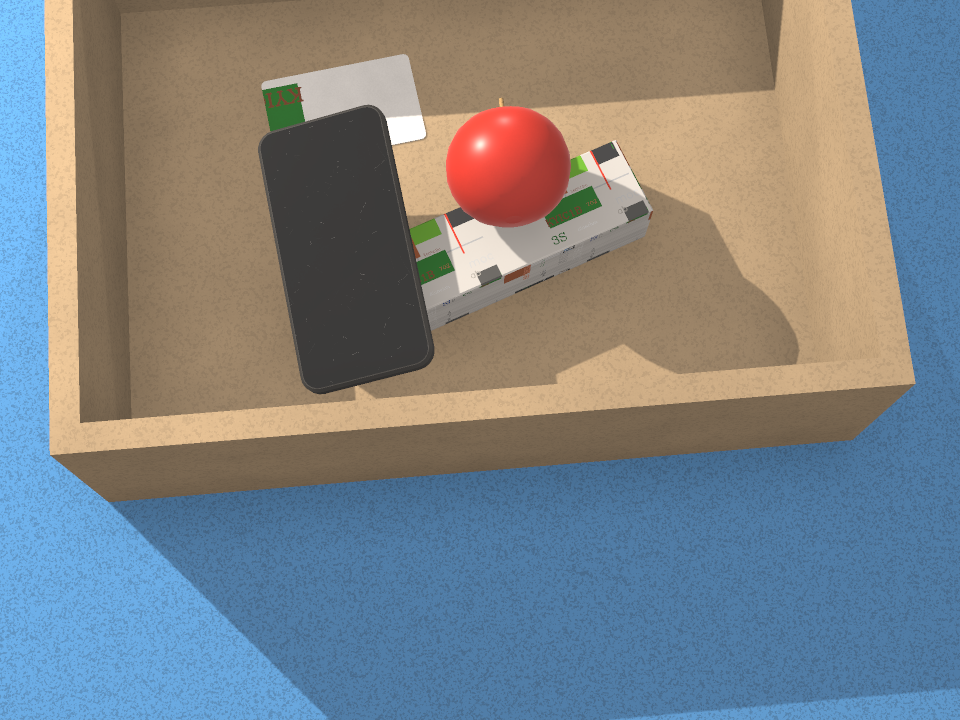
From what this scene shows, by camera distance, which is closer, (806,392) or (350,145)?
(806,392)

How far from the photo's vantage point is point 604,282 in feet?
2.77

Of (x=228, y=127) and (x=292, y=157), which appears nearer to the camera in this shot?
(x=292, y=157)

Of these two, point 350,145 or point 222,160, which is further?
point 222,160

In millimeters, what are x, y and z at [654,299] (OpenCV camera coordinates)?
(96, -33, 843)

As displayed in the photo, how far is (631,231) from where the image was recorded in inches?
32.73

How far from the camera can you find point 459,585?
802 mm

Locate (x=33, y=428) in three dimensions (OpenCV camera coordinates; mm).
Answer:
(-240, 37, 823)

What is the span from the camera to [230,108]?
871 mm

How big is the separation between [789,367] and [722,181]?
0.601ft

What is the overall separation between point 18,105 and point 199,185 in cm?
11.7

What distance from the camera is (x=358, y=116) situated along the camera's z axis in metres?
0.80

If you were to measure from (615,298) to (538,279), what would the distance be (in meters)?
0.04

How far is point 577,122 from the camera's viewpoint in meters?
0.87

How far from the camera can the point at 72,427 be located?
700 millimetres

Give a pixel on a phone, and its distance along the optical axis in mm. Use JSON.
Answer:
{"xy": [345, 250], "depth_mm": 790}

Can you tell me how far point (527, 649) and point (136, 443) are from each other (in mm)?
234

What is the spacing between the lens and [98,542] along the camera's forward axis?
80.7 centimetres
